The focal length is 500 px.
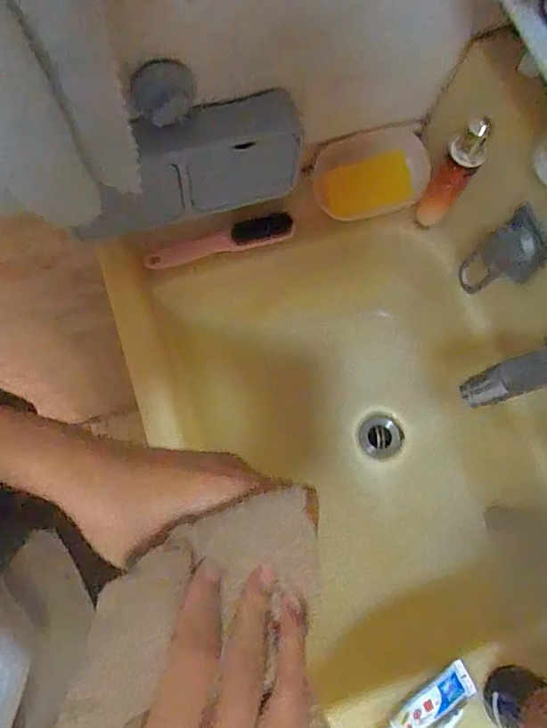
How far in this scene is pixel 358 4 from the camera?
0.457 metres

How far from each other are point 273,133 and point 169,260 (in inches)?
7.91

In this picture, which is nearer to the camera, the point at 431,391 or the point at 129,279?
the point at 129,279

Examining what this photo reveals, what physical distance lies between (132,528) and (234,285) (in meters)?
0.431

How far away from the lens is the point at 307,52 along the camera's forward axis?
19.13 inches

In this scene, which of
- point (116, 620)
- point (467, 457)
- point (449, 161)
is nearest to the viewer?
point (116, 620)

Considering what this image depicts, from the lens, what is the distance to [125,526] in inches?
10.19

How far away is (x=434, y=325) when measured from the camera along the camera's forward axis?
0.684 metres

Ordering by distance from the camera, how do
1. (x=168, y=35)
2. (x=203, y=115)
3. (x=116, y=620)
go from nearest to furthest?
(x=116, y=620) → (x=168, y=35) → (x=203, y=115)

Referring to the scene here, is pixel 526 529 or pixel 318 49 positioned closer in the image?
pixel 318 49

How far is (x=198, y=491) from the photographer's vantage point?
26.5cm

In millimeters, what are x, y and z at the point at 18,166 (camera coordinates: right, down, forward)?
(-186, -144, 366)

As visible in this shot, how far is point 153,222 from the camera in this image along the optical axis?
0.544 meters

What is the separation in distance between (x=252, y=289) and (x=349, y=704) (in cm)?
47.5

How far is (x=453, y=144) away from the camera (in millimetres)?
516

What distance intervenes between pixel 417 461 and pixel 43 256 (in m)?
0.564

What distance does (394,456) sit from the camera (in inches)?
27.95

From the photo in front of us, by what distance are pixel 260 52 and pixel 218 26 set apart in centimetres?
5.1

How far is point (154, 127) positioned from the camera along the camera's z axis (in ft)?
1.485

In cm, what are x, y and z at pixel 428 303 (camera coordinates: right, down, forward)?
(20.8, -8.1, 67.7)

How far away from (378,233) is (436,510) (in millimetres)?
374

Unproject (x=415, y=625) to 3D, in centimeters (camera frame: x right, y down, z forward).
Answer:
(17.5, 32.3, 62.0)

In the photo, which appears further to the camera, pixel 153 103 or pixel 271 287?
pixel 271 287
